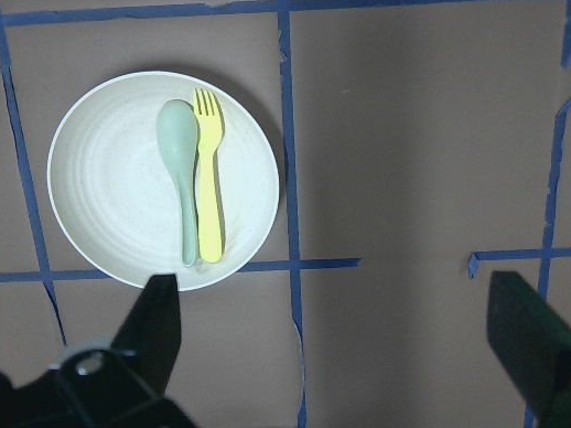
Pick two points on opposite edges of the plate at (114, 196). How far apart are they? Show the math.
Actual size ≈ 20.0 cm
Edge pixels: (47, 180), (278, 180)
Apparent size = 278 - 47 = 231 px
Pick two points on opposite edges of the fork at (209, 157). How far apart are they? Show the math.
Actual size ≈ 15.7 cm
Edge pixels: (207, 90), (213, 262)
Apparent size = sqrt((213 - 207)^2 + (262 - 90)^2) = 172 px
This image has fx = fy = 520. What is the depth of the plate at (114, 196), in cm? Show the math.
Distance = focal length * actual size / apparent size = 520 * 20.0 / 231 = 45.0 cm
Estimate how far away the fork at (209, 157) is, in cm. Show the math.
Distance = focal length * actual size / apparent size = 520 * 15.7 / 172 = 47.5 cm
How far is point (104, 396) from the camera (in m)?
0.09
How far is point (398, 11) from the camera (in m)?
0.43
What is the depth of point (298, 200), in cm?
47.8
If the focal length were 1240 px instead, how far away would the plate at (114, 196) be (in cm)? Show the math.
Distance = focal length * actual size / apparent size = 1240 * 20.0 / 231 = 107.4 cm
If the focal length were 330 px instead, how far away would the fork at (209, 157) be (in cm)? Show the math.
Distance = focal length * actual size / apparent size = 330 * 15.7 / 172 = 30.1 cm
